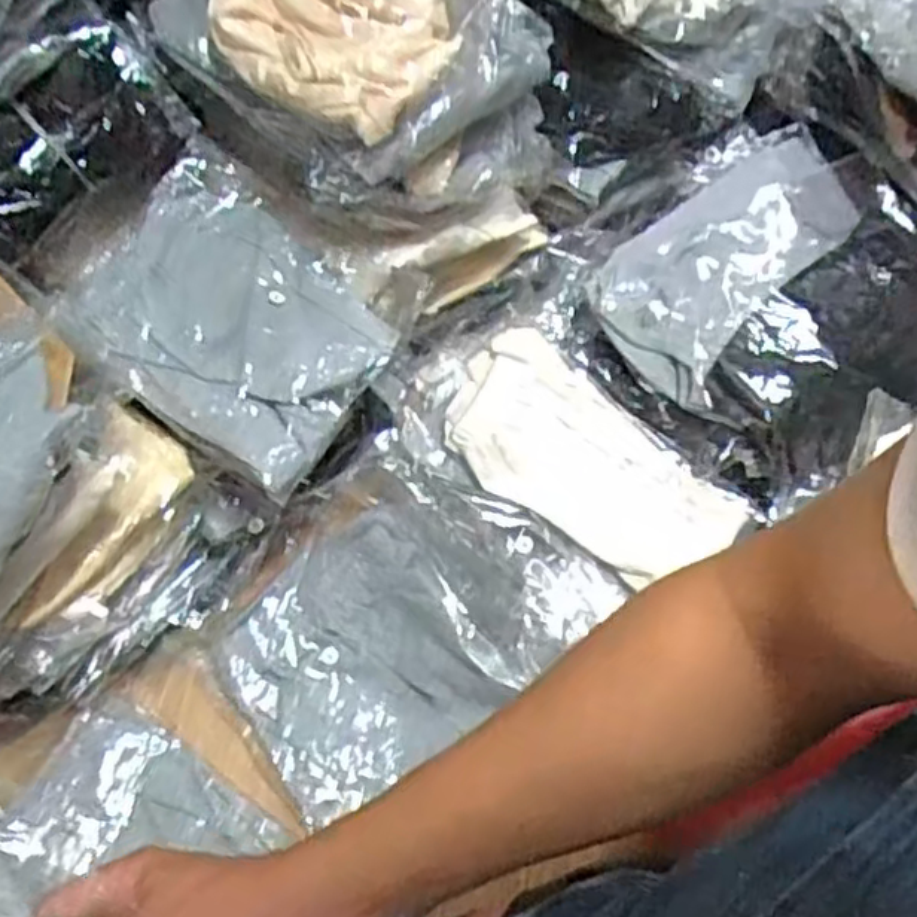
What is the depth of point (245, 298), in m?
0.680
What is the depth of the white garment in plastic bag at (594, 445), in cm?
74.2
